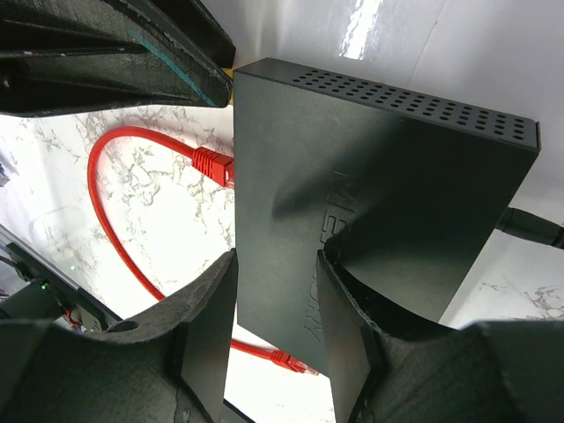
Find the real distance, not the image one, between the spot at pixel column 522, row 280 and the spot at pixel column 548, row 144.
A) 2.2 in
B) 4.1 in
A
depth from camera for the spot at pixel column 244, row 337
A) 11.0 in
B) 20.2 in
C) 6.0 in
A
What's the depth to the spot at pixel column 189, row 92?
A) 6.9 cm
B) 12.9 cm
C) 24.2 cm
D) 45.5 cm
B
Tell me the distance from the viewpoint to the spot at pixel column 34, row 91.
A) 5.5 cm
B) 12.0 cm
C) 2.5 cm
B
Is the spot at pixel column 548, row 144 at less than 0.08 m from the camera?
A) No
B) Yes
A
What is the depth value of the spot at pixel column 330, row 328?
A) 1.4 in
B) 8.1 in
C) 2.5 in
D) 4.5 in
D
